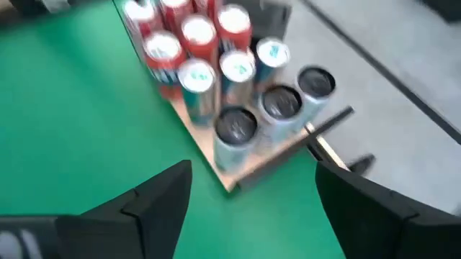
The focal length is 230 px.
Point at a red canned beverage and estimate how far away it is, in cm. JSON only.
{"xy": [166, 53], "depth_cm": 36.6}
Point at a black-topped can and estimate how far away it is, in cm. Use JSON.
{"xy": [235, 122], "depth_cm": 28.3}
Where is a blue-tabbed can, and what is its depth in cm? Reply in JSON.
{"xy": [196, 73], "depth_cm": 33.7}
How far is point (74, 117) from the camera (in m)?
0.476
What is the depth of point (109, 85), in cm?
51.0
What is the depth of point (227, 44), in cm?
41.7
